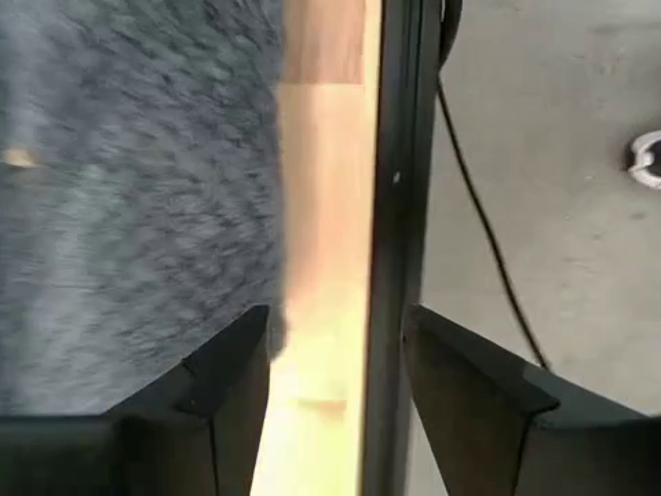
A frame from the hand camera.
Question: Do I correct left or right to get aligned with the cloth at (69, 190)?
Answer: left

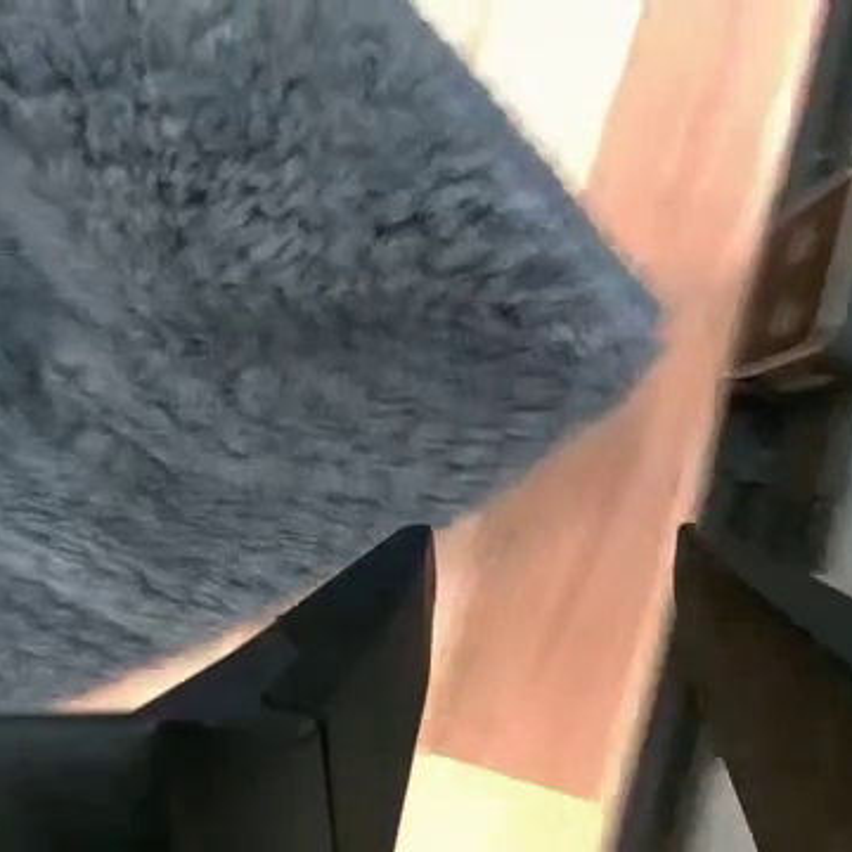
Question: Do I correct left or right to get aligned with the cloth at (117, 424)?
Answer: left

